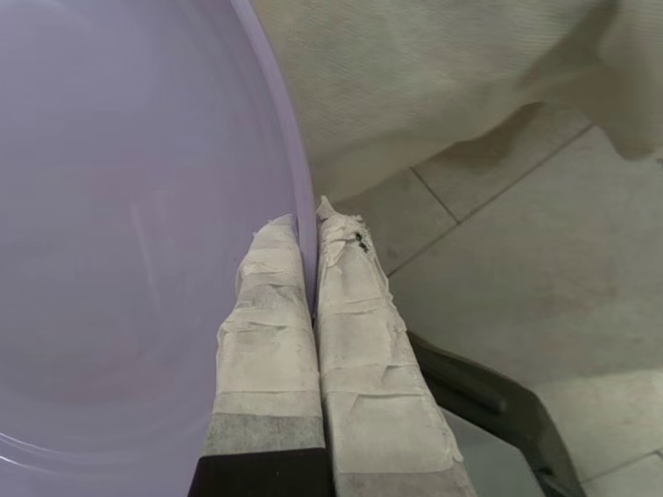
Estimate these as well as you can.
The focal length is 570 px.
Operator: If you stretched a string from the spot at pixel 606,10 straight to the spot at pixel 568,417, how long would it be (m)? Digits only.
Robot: 0.608
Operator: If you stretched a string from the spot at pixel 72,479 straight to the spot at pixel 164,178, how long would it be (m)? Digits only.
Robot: 0.104
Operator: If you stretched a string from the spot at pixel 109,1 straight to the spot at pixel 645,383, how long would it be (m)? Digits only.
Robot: 0.666
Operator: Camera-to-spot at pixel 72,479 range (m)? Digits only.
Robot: 0.173
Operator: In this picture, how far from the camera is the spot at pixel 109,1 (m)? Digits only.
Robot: 0.137
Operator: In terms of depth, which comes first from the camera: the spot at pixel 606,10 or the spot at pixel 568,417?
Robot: spot at pixel 606,10
